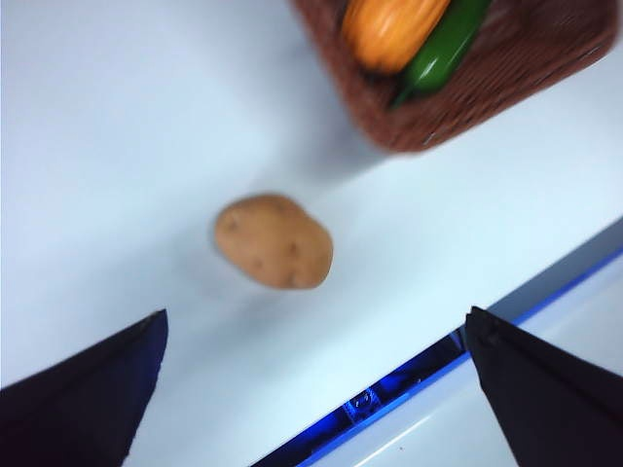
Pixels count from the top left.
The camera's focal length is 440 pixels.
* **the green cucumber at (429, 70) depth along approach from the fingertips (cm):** 23
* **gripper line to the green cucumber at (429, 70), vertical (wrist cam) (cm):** 7 up
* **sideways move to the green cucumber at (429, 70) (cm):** 8 to the right
